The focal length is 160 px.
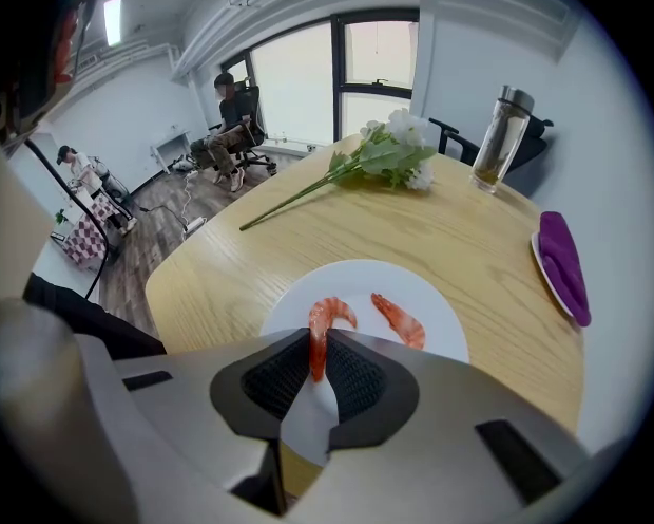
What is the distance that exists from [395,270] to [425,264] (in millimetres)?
44

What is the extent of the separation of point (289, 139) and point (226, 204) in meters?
1.679

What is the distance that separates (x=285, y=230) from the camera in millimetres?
183

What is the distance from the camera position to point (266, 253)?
166 millimetres

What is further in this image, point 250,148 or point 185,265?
point 250,148

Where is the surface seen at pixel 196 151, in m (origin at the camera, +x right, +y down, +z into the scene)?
(-1.704, -1.440, 1.456)

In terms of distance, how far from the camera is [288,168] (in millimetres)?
279

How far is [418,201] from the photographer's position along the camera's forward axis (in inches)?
8.10

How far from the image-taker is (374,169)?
7.65 inches

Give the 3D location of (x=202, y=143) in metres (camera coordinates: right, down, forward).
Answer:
(-1.583, -1.504, 1.397)

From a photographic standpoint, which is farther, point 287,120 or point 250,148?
point 287,120

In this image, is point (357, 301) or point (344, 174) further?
point (344, 174)

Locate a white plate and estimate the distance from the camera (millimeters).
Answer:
(379,277), 133 millimeters

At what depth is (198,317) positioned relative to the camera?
126 mm

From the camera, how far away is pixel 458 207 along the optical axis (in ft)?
0.649

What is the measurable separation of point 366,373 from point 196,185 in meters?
2.995

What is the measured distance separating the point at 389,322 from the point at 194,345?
17.3cm

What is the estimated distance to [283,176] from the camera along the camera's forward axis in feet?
0.857
